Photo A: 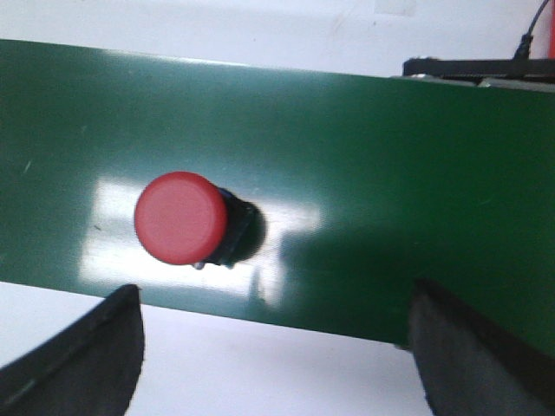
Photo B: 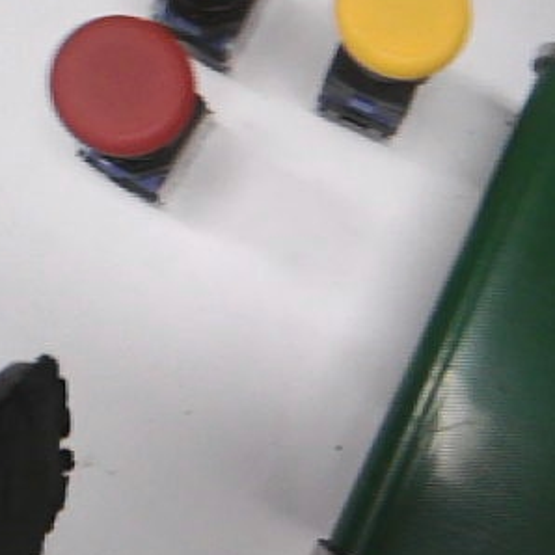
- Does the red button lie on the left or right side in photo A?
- Left
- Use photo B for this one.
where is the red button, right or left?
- Left
